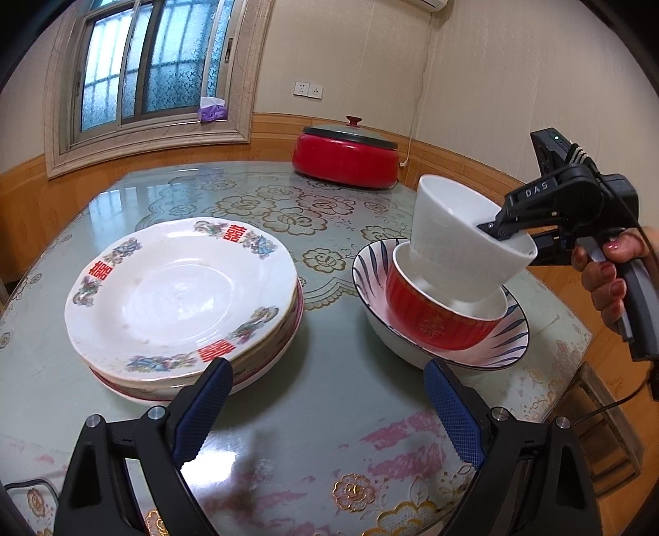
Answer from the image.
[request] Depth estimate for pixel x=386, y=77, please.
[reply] 119.3 cm
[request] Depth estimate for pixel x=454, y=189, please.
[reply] 19.6 cm
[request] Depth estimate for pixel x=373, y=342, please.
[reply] 22.6 cm
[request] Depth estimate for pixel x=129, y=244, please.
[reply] 20.2 cm
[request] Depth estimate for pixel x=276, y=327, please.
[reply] 15.7 cm
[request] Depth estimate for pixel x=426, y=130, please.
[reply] 141.3 cm
